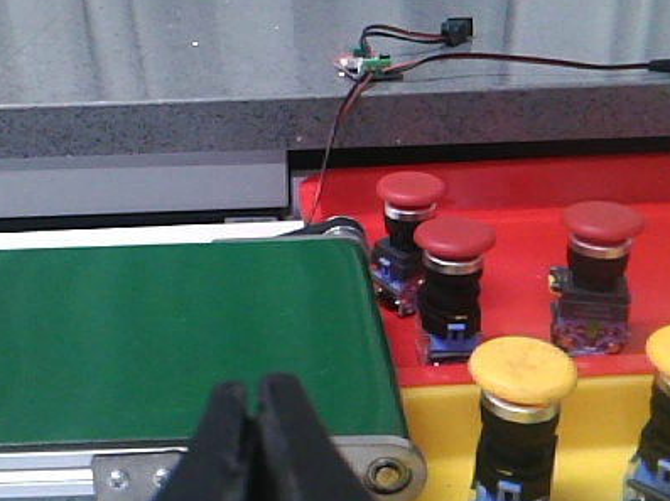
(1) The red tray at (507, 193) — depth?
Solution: 61.0 centimeters.
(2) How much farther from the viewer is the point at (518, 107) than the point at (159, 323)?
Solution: 21.8 centimeters.
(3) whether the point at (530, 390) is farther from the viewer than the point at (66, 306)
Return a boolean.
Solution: False
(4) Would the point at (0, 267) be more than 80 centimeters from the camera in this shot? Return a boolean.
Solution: False
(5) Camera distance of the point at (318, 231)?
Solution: 43.9 centimeters.
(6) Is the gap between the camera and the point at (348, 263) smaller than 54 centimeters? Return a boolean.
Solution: True
